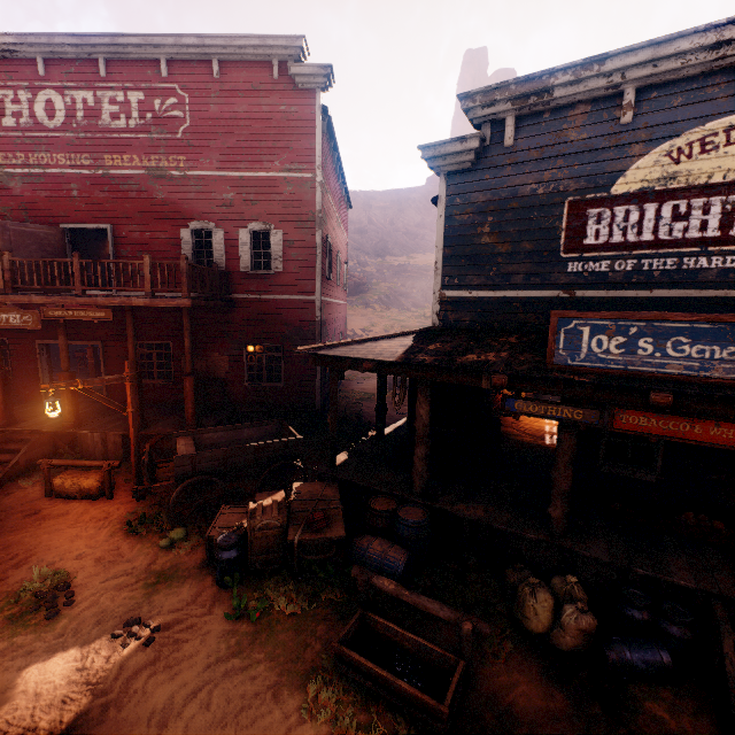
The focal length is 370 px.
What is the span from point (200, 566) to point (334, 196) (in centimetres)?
1493

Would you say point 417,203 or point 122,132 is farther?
point 417,203

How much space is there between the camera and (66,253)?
41.6 feet

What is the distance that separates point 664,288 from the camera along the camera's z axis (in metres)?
6.35

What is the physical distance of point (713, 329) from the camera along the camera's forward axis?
461 centimetres

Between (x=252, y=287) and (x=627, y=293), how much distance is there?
10.8 meters

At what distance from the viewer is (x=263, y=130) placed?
39.5 ft

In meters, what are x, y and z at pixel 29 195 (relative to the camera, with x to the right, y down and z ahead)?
(-11.52, -5.85, 12.52)

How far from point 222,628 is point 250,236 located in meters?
11.2

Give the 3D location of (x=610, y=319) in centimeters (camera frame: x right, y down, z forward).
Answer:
(340, -67, 515)

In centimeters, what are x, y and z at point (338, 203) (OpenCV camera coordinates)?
(-141, -790, 1775)

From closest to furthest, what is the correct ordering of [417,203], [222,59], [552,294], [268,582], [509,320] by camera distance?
[268,582], [552,294], [509,320], [222,59], [417,203]

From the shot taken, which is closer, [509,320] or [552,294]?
[552,294]

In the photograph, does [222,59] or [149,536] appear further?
[222,59]

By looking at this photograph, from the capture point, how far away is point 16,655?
4910 mm

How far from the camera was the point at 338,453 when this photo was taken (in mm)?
11953

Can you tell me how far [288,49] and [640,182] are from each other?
1108 centimetres

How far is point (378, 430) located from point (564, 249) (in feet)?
20.4

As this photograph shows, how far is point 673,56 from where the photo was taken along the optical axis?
579 centimetres

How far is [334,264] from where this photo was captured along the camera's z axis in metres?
17.1

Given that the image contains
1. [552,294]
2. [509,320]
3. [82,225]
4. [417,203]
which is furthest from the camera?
[417,203]

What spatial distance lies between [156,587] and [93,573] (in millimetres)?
1304

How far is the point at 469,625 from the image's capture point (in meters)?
4.46
